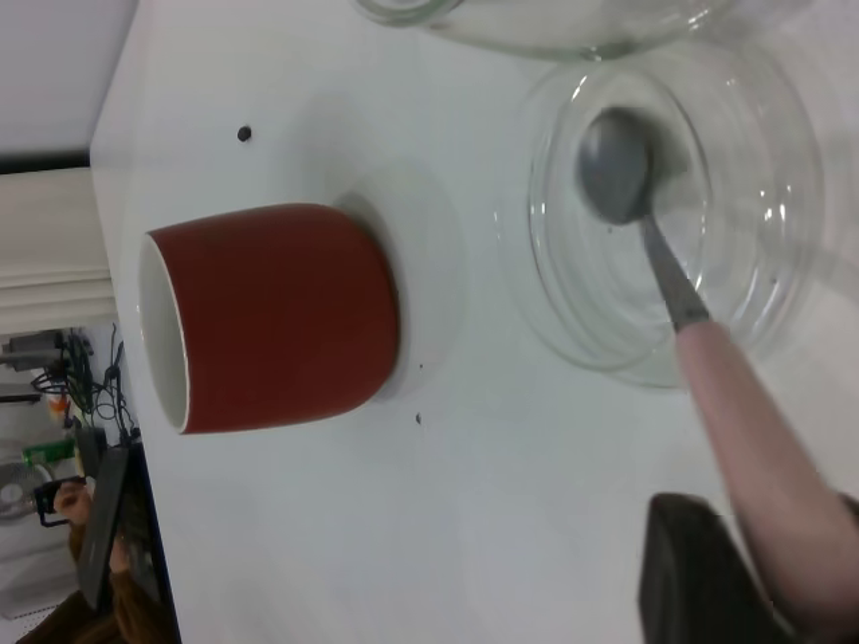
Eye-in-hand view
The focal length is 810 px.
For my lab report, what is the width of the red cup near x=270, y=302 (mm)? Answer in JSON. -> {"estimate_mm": 110}
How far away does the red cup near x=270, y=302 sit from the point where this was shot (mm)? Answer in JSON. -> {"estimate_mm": 300}
